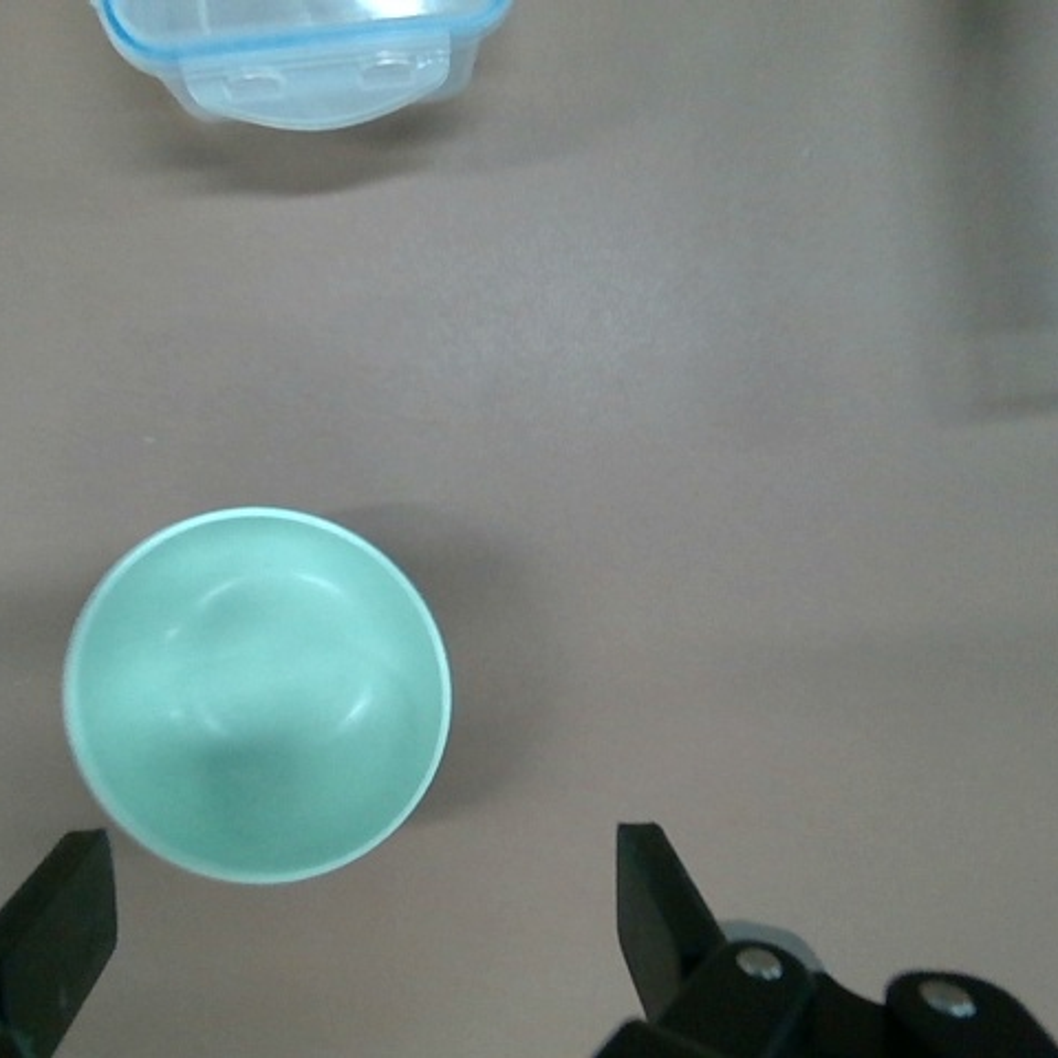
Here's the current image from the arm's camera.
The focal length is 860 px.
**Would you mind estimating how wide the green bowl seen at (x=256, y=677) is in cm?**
14

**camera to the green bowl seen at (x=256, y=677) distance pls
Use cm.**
34

